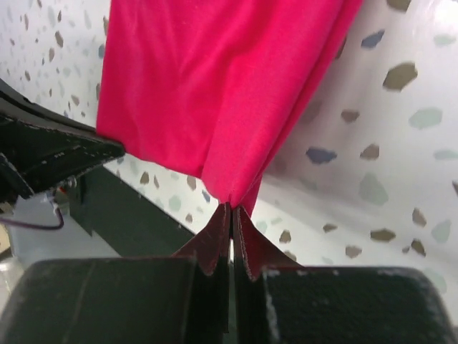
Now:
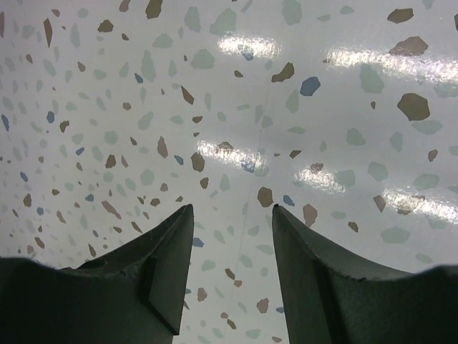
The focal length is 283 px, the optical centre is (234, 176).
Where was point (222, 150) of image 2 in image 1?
out of view
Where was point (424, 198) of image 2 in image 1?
out of view
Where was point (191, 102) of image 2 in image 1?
out of view
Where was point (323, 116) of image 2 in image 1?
out of view
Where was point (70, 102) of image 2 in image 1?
out of view
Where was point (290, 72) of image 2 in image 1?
out of view
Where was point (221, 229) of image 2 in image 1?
out of view
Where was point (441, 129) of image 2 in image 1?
out of view
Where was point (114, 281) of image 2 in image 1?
on the gripper
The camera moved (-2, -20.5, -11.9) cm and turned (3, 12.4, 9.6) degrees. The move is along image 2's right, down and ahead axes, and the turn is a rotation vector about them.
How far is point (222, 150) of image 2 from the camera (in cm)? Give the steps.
Same point in image 1: out of view, so can't triangulate
Depth by eye ~ 25.2 cm
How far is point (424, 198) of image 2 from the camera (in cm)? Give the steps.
Same point in image 1: out of view, so can't triangulate
Depth by eye ~ 20.2 cm
